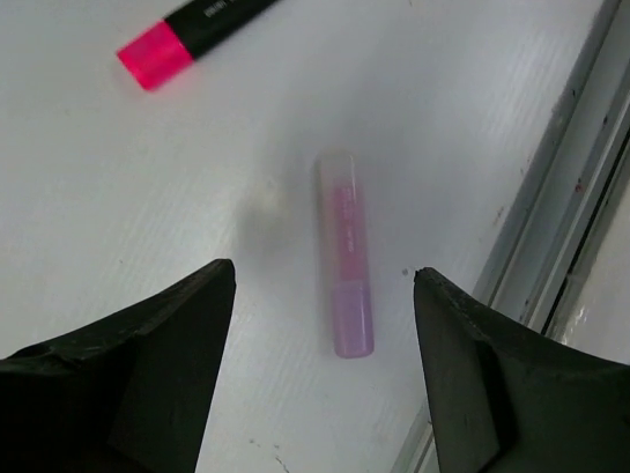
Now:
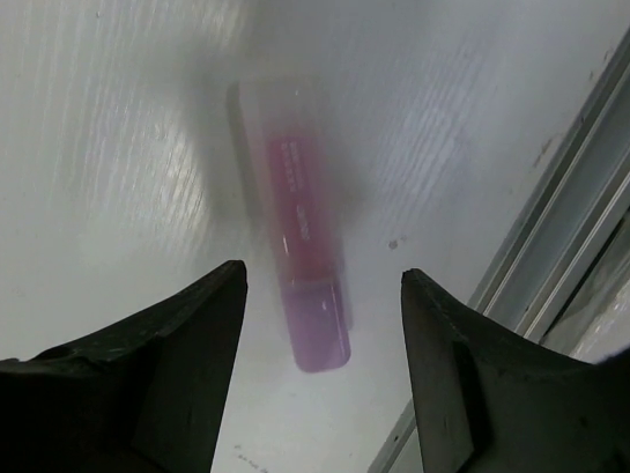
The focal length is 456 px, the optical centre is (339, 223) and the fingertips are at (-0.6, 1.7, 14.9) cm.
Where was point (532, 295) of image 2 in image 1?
[518, 318]
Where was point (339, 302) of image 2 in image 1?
[368, 304]
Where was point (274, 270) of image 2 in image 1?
[327, 277]
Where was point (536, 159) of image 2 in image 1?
[495, 219]
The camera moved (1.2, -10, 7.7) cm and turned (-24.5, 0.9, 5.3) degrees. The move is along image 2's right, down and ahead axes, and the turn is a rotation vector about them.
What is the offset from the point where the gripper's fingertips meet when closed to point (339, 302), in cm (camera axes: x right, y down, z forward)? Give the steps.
In image 1: (368, 304)
Lens distortion: small
With the camera's turn undone = (368, 304) rotated by (24.5, -0.9, -5.3) degrees = (359, 103)
Shift in y = 103 - 302 = -199 px
Pixels from centre = 103 - 223 = -120 px
Depth = (focal length * move down - pixels from centre * move ahead) / shift = (456 * (-10) - (-120) * 7.7) / (-199) = (-4560 - (-924)) / (-199) = -3636 / (-199) = 18.3 cm
Right of the camera = (x - centre x) * depth / focal length = (339 - 339) * 18.3 / 456 = 0.0 cm
Down from the camera = (y - centre y) * depth / focal length = (302 - 223) * 18.3 / 456 = 3.2 cm
Offset = (right, down, depth) - fingertips = (0.0, 3.2, 18.3) - (-0.6, 1.7, 14.9) = (0.6, 1.5, 3.4) cm
Between the fingers? no
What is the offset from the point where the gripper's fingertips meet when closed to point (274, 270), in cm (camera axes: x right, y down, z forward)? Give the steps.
In image 1: (327, 277)
Lens distortion: small
With the camera's turn undone = (327, 277) rotated by (24.5, -0.9, -5.3) degrees = (315, 79)
Shift in y = 79 - 270 = -191 px
Pixels from centre = 79 - 223 = -144 px
Depth = (focal length * move down - pixels from centre * move ahead) / shift = (456 * (-10) - (-144) * 7.7) / (-191) = (-4560 - (-1108.8)) / (-191) = -3451.2 / (-191) = 18.1 cm
Right of the camera = (x - centre x) * depth / focal length = (274 - 339) * 18.1 / 456 = -2.6 cm
Down from the camera = (y - centre y) * depth / focal length = (270 - 223) * 18.1 / 456 = 1.9 cm
Offset = (right, down, depth) - fingertips = (-2.6, 1.9, 18.1) - (-0.6, 1.7, 14.9) = (-2.0, 0.2, 3.2) cm
Between the fingers? no
